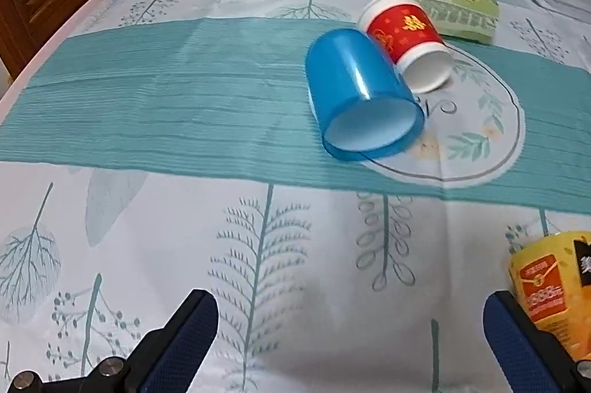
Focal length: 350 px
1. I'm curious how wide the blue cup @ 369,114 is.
~6.6 cm
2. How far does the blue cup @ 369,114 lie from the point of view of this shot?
~22.7 cm
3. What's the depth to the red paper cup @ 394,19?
~27.0 cm
